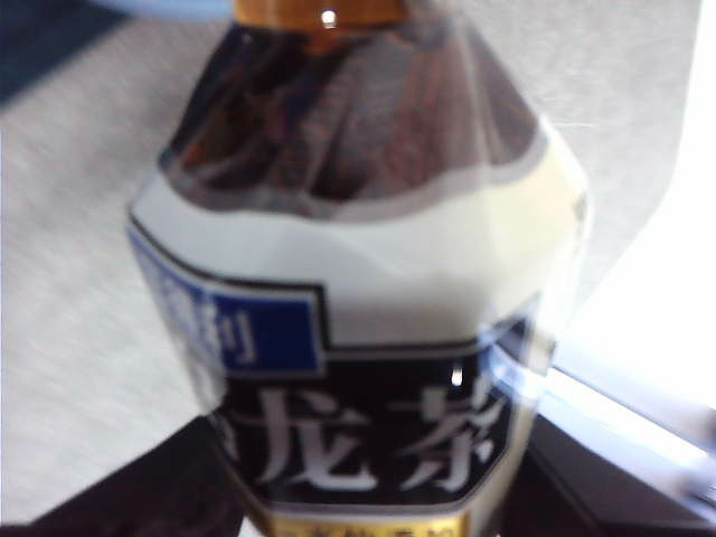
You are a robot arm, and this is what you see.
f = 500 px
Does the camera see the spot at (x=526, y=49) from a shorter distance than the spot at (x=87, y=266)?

no

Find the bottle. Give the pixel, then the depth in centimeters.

(x=358, y=291), 6 centimetres

